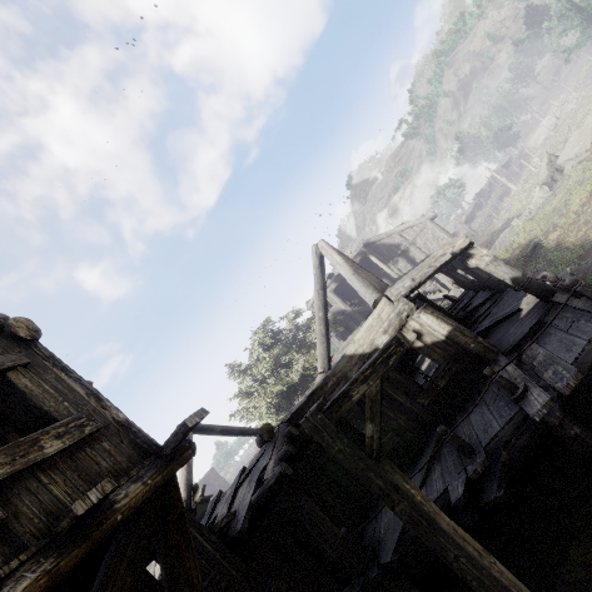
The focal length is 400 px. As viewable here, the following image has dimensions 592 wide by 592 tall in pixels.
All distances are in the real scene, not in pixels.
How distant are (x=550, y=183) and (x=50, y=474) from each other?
35171 mm

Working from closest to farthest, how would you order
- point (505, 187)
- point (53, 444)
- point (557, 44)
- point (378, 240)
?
point (53, 444), point (378, 240), point (557, 44), point (505, 187)

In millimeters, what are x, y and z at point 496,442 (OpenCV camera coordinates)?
(3798, 2746, 7411)

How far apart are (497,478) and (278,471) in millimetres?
4285

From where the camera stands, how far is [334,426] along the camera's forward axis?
444 cm

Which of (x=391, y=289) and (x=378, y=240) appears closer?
(x=391, y=289)

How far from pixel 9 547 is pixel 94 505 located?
630 mm

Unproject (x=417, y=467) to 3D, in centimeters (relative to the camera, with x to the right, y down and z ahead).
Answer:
(285, 395, 924)

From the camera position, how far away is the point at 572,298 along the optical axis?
8199 millimetres

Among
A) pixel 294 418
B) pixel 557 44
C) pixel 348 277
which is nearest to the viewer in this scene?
pixel 294 418

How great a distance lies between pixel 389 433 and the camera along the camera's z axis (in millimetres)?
10208

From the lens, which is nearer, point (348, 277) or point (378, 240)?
point (348, 277)

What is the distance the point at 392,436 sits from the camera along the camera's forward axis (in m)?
10.2

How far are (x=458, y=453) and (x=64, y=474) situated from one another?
6991 mm

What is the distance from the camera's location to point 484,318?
1326 cm

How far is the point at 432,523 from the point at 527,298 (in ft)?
28.0

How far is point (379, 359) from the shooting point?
4.16m

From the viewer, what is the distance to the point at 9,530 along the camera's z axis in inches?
142

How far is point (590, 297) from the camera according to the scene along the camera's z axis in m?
6.88

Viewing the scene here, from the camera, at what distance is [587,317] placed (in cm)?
735

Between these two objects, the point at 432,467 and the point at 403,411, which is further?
the point at 403,411

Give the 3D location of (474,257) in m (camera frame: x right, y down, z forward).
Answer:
(4.50, -0.97, 9.71)

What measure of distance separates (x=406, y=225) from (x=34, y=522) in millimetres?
32315
